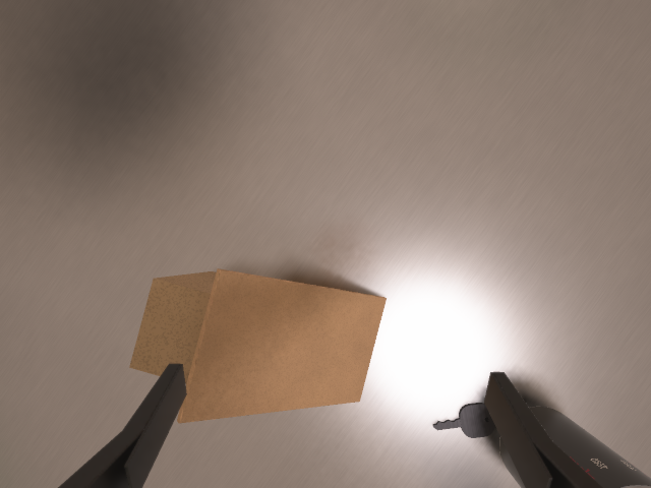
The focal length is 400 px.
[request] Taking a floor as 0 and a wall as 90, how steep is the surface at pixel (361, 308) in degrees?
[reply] 47 degrees
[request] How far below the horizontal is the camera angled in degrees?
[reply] 87 degrees
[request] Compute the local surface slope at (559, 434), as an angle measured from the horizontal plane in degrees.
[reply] 90 degrees
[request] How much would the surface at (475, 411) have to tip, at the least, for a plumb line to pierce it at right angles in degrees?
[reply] 0 degrees
